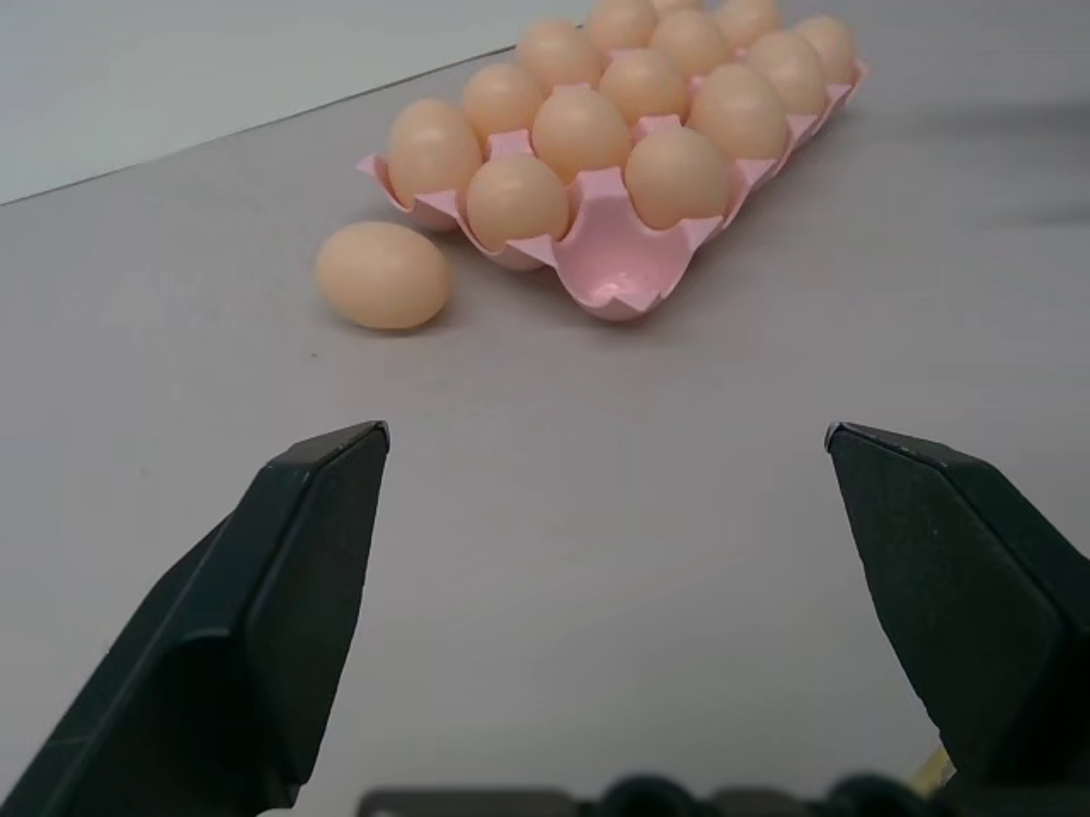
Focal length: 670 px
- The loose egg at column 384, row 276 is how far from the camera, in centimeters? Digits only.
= 22.6
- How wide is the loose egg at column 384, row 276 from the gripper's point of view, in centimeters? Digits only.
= 4.6
